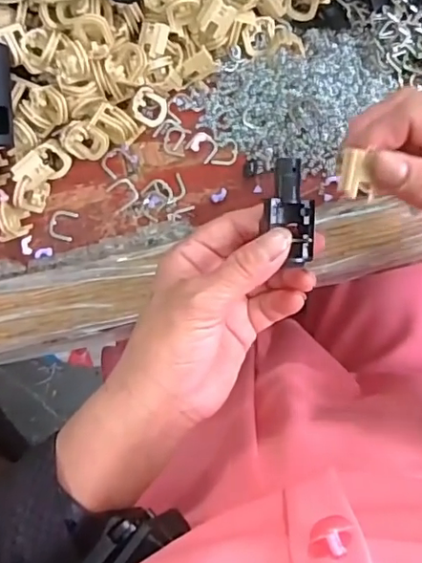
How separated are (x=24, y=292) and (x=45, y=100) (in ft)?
0.403

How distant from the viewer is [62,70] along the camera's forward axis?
1.094 ft

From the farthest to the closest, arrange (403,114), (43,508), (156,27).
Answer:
(156,27), (43,508), (403,114)

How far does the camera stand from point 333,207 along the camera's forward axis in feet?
1.147

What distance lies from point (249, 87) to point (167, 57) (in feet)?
0.185

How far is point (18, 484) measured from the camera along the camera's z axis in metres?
0.258

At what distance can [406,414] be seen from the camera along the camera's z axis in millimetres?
347

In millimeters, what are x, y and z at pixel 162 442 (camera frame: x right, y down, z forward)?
(-23, 76, 274)

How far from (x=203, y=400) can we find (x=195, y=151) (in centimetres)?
16.8

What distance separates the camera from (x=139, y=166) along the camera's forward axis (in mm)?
363

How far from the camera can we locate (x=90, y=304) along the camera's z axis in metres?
0.347

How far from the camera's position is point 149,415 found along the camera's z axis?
26.3cm

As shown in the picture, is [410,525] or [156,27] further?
[156,27]

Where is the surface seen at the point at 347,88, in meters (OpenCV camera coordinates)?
(0.087, -0.124, 0.337)

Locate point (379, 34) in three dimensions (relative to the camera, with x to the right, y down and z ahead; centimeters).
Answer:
(11.1, -16.3, 34.3)

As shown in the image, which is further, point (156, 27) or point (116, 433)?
point (156, 27)

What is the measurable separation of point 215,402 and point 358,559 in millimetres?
117

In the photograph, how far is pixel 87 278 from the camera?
34.9 cm

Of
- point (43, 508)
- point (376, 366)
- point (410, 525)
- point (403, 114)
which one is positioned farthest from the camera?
point (376, 366)

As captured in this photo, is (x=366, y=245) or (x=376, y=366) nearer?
(x=366, y=245)

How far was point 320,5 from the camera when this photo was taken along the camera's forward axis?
0.342 meters

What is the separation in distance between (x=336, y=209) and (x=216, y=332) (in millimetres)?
135

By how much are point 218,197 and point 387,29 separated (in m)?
0.158
